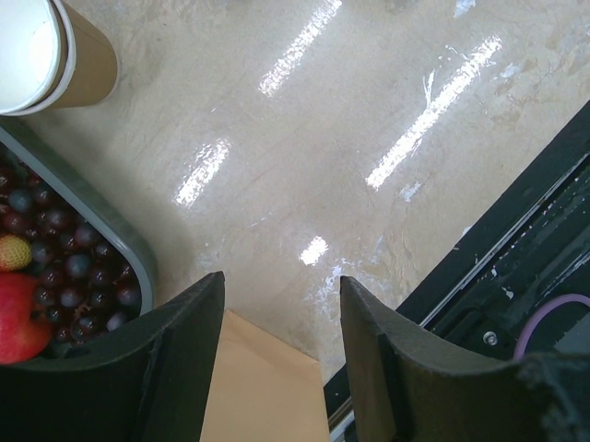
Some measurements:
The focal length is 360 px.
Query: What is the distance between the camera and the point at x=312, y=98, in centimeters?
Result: ~30.7 centimeters
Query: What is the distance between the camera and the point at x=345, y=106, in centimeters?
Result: ~30.9 centimeters
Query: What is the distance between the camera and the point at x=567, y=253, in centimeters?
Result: ~34.0 centimeters
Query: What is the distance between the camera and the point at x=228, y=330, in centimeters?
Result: ~31.8 centimeters
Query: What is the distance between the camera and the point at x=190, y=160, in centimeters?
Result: ~31.7 centimeters
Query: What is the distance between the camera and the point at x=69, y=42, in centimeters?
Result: ~20.9 centimeters
